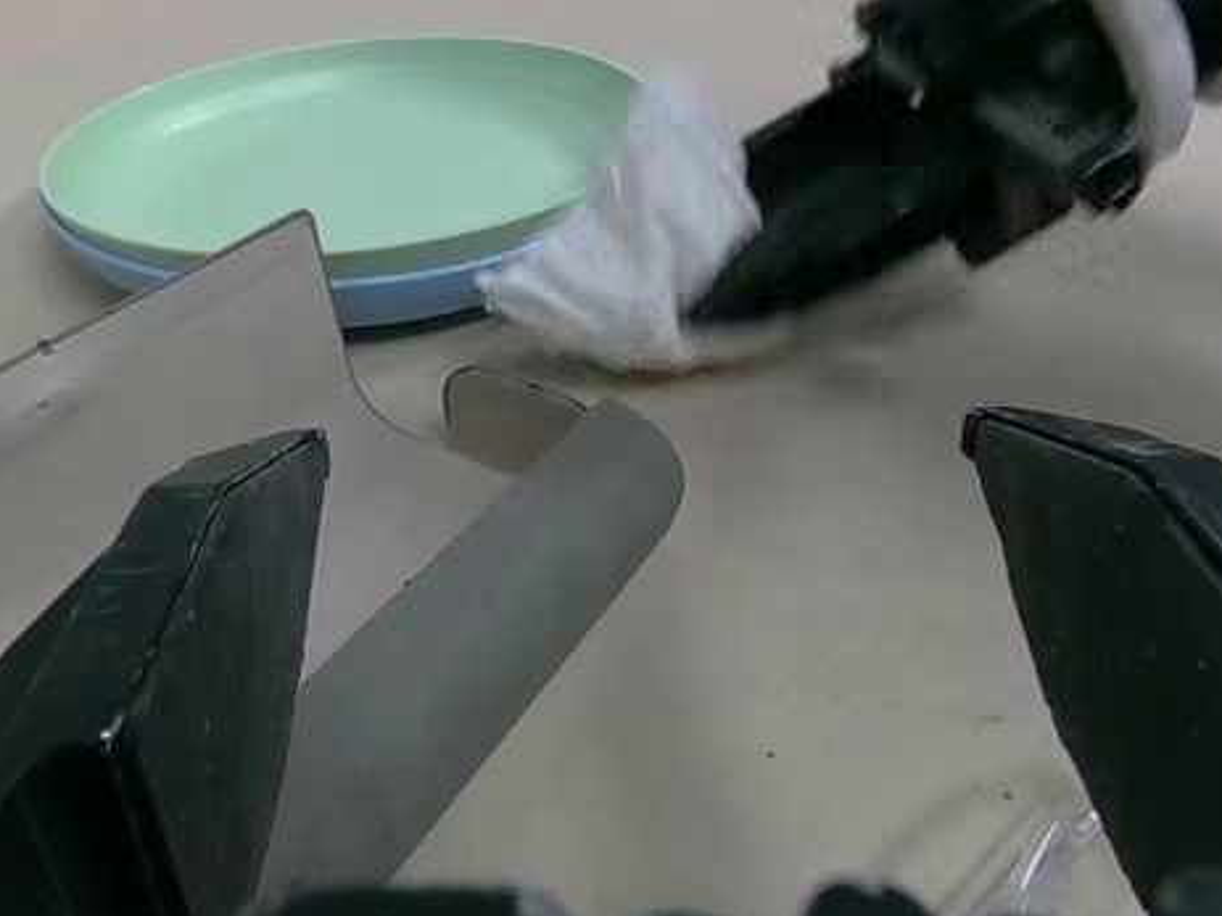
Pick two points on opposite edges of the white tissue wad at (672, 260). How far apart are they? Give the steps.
Physical size ≈ 6.0 cm
Edges: (592, 357), (745, 173)
Apparent size = √((745 - 592)² + (357 - 173)²) = 239 px
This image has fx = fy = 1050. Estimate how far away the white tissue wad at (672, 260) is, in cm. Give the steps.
Distance = focal length · physical size / apparent size = 1050 · 6.0 / 239 = 26.4 cm
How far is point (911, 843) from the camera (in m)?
0.16
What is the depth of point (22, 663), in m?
0.06
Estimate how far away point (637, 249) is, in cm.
24.8
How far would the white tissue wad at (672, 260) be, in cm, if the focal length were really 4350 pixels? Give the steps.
Distance = focal length · physical size / apparent size = 4350 · 6.0 / 239 = 109.2 cm
